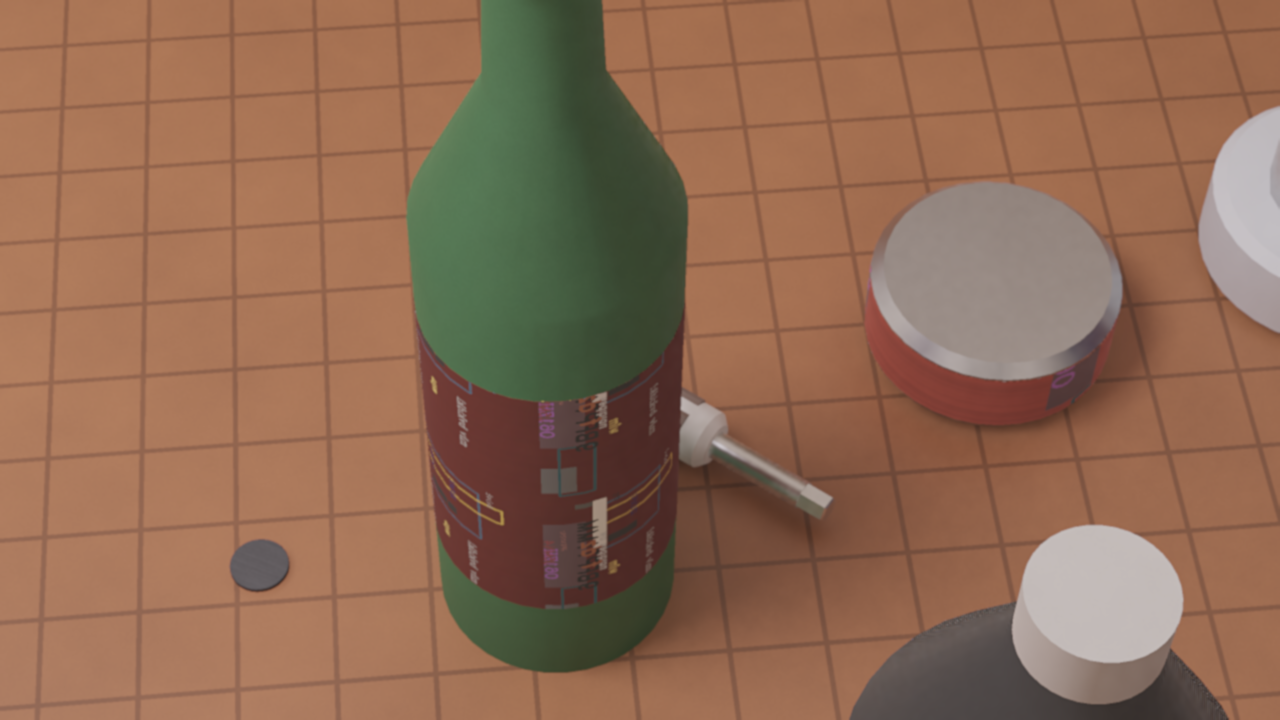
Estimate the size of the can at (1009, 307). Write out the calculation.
Actual size ≈ 8.3 cm
Edge pixels: (869, 279), (1114, 328)
Size in pixels = √((1114 − 869)² + (328 − 279)²) = 250 px
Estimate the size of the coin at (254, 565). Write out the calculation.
Actual size ≈ 1.9 cm
Edge pixels: (230, 565), (289, 565)
Size in pixels = 289 − 230 = 59 px
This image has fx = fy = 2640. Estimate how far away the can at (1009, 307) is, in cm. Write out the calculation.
Depth = focal length × actual size ÷ size in pixels = 2640 × 8.3 ÷ 250 = 87.6 cm
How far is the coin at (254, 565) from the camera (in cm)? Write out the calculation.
Depth = focal length × actual size ÷ size in pixels = 2640 × 1.9 ÷ 59 = 85.0 cm
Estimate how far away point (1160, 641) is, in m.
0.49
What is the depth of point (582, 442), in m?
0.73
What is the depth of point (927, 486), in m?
0.88
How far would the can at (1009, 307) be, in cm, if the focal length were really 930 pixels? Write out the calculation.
Depth = focal length × actual size ÷ size in pixels = 930 × 8.3 ÷ 250 = 30.9 cm
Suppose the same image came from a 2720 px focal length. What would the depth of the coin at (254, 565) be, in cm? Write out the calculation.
Depth = focal length × actual size ÷ size in pixels = 2720 × 1.9 ÷ 59 = 87.6 cm
